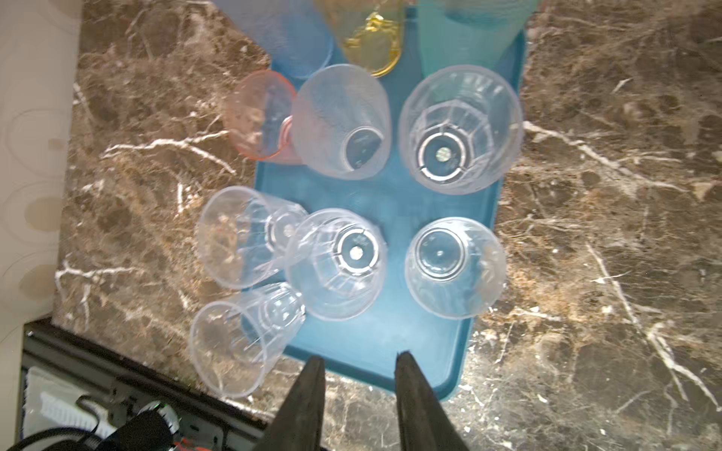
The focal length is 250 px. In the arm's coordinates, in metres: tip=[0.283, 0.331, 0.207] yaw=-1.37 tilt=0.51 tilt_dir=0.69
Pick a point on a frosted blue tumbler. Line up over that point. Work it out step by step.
Frosted blue tumbler: at (284, 25)
Going straight down, the gripper lands at: (402, 269)
Offset right in the picture ≈ -0.092 m
Offset up in the picture ≈ 0.206 m
Picture right, in the arm's axes = (cos(yaw), sin(yaw)) = (cos(-1.37), sin(-1.37)) = (0.199, -0.980)
Picture up, in the arm's axes = (-sin(yaw), cos(yaw)) = (0.980, 0.199)
Move = offset right · picture right + offset up · picture up = -0.092 · (0.199, -0.980) + 0.206 · (0.980, 0.199) = (0.184, 0.131) m
Target = tip + move = (0.283, 0.331) + (0.184, 0.131) = (0.467, 0.462) m
Length of the move = √(0.184² + 0.131²) = 0.226 m
Lined up before moving (within 0.02 m)? 0.226 ≥ 0.02, so no
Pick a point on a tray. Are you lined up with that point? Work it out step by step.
Tray: at (359, 345)
Going straight down, the gripper lands at: (402, 269)
Offset right in the picture ≈ -0.049 m
Offset up in the picture ≈ -0.085 m
Picture right, in the arm's axes = (cos(yaw), sin(yaw)) = (cos(-1.37), sin(-1.37)) = (0.199, -0.980)
Picture up, in the arm's axes = (-sin(yaw), cos(yaw)) = (0.980, 0.199)
Move = offset right · picture right + offset up · picture up = -0.049 · (0.199, -0.980) + (-0.085) · (0.980, 0.199) = (-0.093, 0.031) m
Target = tip + move = (0.283, 0.331) + (-0.093, 0.031) = (0.190, 0.362) m
Length of the move = √((-0.093)² + 0.031²) = 0.098 m
Lined up (within 0.02 m)? 0.098 ≥ 0.02, so no
